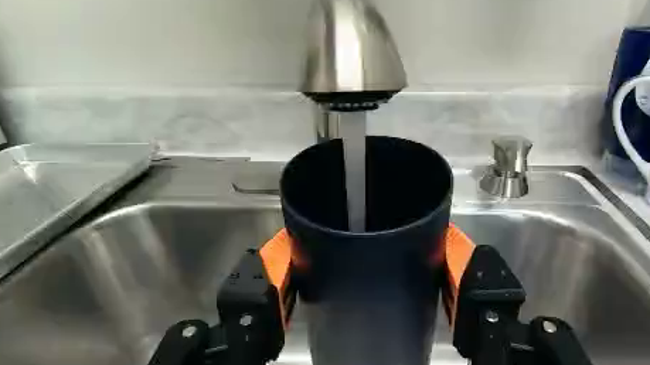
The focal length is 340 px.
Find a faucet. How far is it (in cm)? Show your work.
Pixel: (504, 180)
Edge pixels: (502, 197), (508, 137)
Size in the image = √((508 − 502)² + (197 − 137)²) = 60 px
Real size ≈ 6.7 cm
Depth = focal length × real size / size in the image = 340 × 6.7 / 60 = 38.0 cm
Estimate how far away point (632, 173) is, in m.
0.395
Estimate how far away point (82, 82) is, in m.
0.480
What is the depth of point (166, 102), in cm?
46.3
